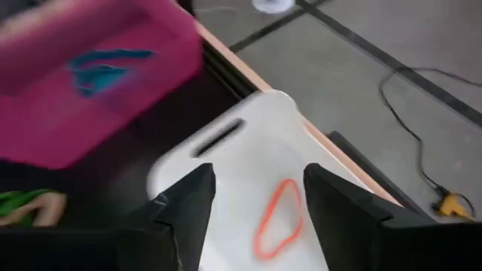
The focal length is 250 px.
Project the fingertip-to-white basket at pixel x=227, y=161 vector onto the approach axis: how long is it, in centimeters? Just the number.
12.3
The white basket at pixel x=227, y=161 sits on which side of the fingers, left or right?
left
